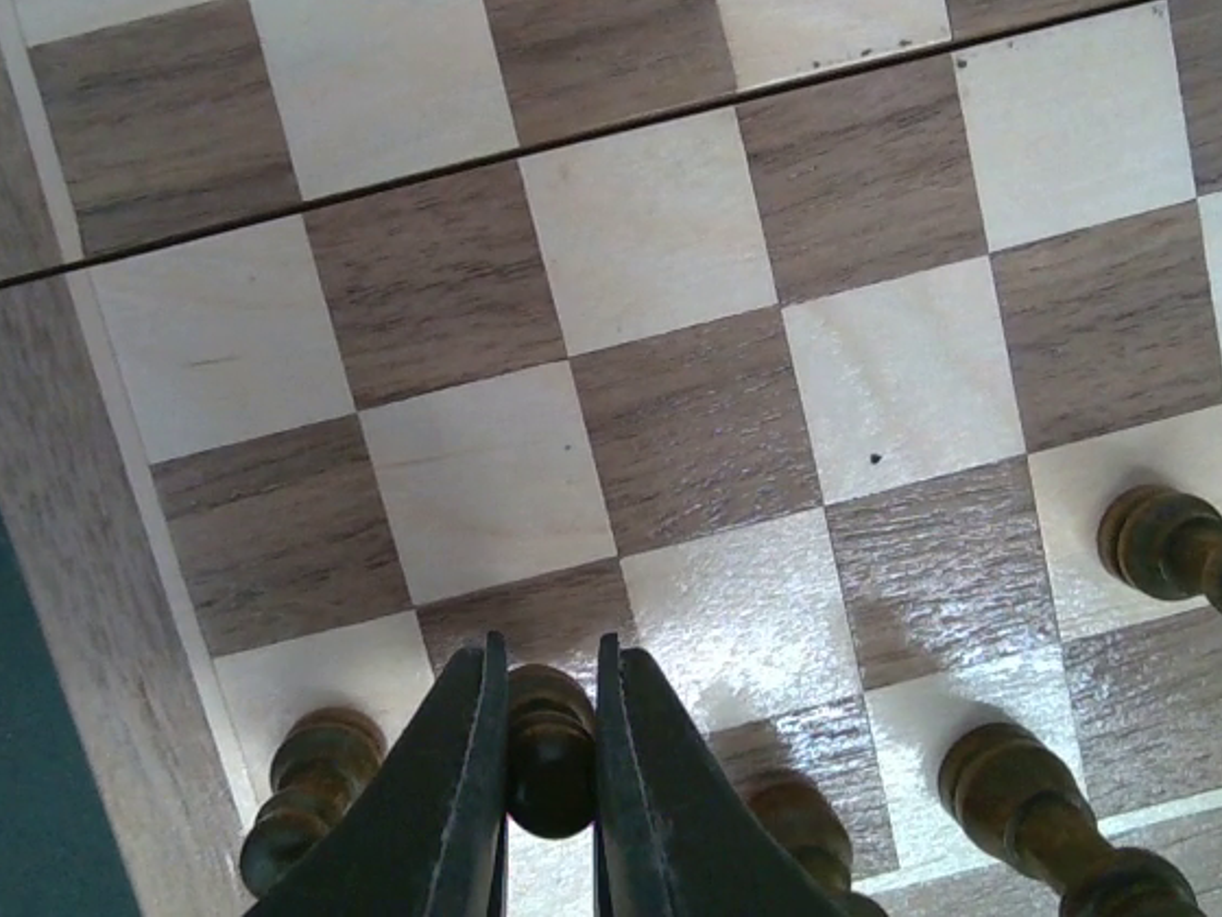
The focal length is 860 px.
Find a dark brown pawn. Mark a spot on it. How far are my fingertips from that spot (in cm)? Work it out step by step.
Where the fingertips would meet: at (557, 694), depth: about 9.6 cm
Dark brown pawn: at (1166, 544), depth: about 11.5 cm
Forward = object depth - fingertip depth = 11.5 - 9.6 = 1.9 cm
Right of the fingertips: about 8.3 cm
Down from the fingertips: about -1.3 cm
Total distance = sqrt(forward^2 + right^2 + down^2) = sqrt(1.9^2 + 8.3^2 + (-1.3)^2) = 8.6 cm
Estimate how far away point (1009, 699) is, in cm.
12.8
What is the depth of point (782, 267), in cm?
11.9
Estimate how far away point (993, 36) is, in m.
0.117
